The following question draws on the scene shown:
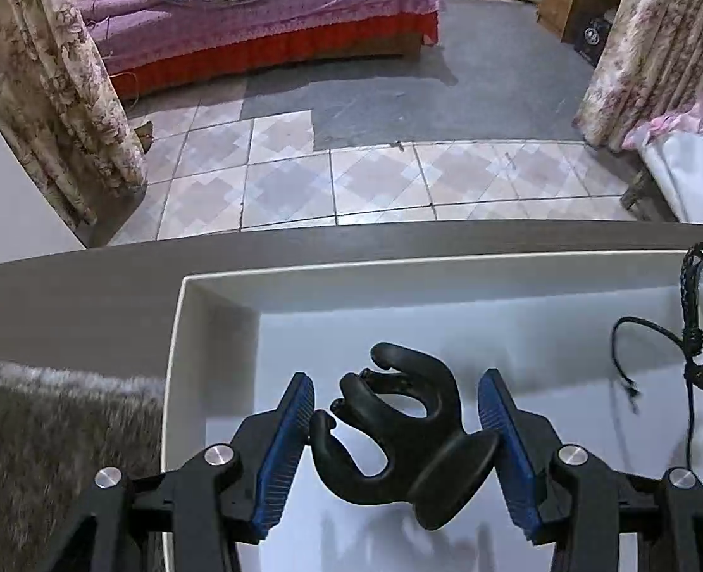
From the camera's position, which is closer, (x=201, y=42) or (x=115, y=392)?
(x=115, y=392)

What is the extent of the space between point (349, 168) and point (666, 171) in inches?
42.39

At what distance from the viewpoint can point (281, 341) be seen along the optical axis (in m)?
0.171

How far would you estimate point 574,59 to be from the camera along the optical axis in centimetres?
186.2

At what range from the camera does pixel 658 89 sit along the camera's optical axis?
101.4cm

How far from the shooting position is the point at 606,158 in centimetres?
132.8

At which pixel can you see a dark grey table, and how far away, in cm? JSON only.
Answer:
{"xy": [77, 287], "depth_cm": 20.3}

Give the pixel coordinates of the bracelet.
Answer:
(690,337)

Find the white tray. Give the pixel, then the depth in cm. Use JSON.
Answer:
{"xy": [394, 265], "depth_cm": 15.1}

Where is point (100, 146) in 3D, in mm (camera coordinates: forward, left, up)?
(1074, 871, 465)

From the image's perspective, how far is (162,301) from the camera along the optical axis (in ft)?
0.639

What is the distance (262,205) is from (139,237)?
461 millimetres

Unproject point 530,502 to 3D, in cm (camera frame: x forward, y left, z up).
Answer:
(6.2, -3.4, -4.3)

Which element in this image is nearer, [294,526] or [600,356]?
[294,526]

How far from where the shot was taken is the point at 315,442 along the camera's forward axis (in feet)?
0.321

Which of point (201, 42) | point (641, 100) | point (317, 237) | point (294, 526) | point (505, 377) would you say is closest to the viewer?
point (294, 526)

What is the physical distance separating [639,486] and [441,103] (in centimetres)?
171.1

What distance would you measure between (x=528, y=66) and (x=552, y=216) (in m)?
1.171

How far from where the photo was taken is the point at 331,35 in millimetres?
1547

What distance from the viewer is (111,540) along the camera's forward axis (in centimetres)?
5.0
